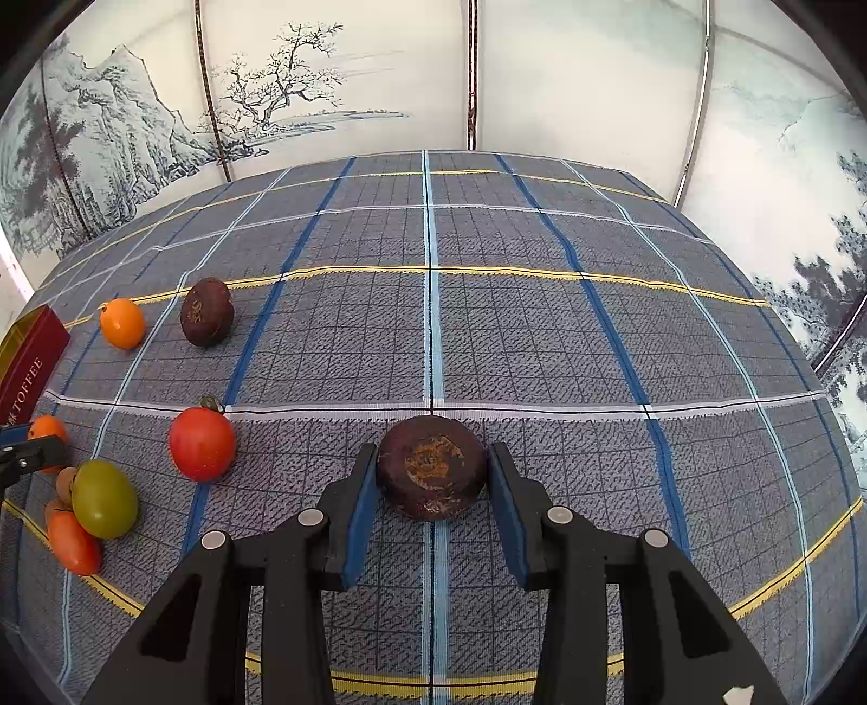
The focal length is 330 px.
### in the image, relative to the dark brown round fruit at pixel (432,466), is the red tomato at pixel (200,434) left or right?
Left.

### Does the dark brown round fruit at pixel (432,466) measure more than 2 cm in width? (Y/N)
Y.

